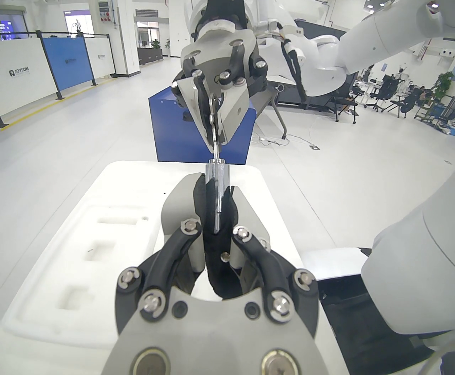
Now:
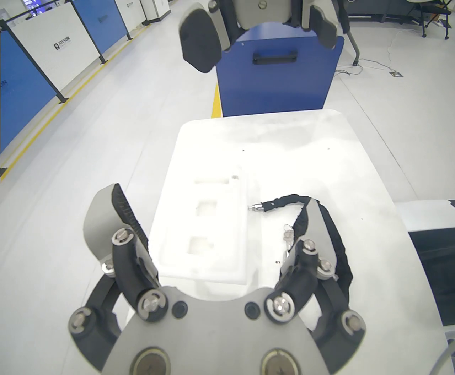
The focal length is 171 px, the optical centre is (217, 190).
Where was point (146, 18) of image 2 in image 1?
[115, 72]
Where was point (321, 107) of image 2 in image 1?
[244, 163]
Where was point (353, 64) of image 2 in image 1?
[282, 137]
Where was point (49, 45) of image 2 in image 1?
[4, 70]
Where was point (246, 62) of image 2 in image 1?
[178, 118]
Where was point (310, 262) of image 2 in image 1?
on the gripper
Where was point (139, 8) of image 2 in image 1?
[110, 62]
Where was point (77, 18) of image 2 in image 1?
[43, 54]
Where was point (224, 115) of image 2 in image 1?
[158, 160]
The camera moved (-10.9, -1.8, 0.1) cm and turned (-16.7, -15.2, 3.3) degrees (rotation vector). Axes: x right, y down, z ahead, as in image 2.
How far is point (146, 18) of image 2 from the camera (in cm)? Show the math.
In image 1: (115, 72)
Lens distortion: too large to triangulate
Depth by eye ≈ 442.1 cm
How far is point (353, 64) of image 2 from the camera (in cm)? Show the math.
In image 1: (282, 137)
Lens distortion: too large to triangulate
Depth by eye ≈ 185.6 cm
